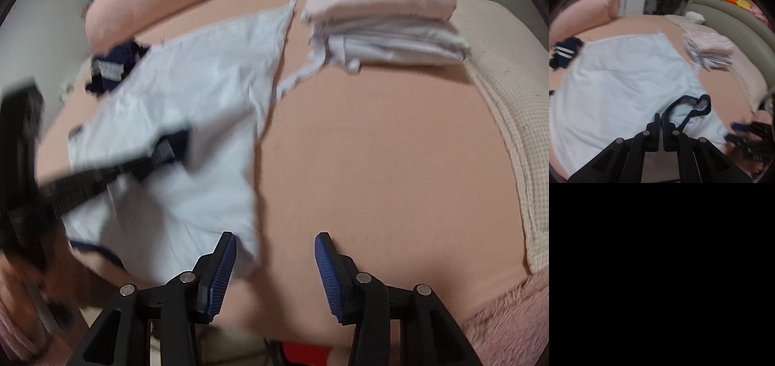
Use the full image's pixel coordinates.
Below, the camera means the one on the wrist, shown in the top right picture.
Give the depth of the pale white shirt at (x=619, y=84) relative to the camera. Tell me briefly. 14.0cm.
Does the spot at (x=618, y=112) appear deeper in the image than the spot at (x=663, y=74)? Yes or no? No.
depth check: the spot at (x=639, y=143) vs the spot at (x=621, y=63), which is farther
Tell me briefly. The spot at (x=621, y=63) is more distant.
Of the spot at (x=635, y=27) and the spot at (x=614, y=135), which one is farther from the camera? Tell me briefly. the spot at (x=635, y=27)
If I'm looking through this camera, how far away is the spot at (x=623, y=130)? Tell me briefly. Its depth is about 10.6cm.
